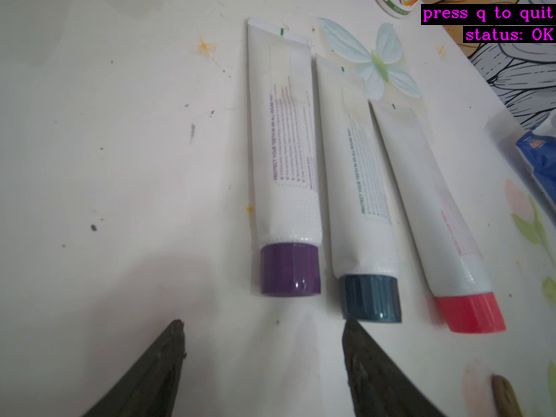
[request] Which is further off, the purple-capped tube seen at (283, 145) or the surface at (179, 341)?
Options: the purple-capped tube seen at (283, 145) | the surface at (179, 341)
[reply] the purple-capped tube seen at (283, 145)
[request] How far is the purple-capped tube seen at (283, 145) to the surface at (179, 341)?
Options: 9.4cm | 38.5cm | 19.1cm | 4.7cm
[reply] 9.4cm
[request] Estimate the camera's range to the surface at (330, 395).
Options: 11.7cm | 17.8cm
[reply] 11.7cm
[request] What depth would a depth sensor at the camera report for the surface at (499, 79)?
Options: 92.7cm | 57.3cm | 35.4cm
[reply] 35.4cm
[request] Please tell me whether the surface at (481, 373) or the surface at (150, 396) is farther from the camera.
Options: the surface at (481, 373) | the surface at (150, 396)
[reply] the surface at (481, 373)
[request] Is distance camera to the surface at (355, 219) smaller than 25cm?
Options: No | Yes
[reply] Yes
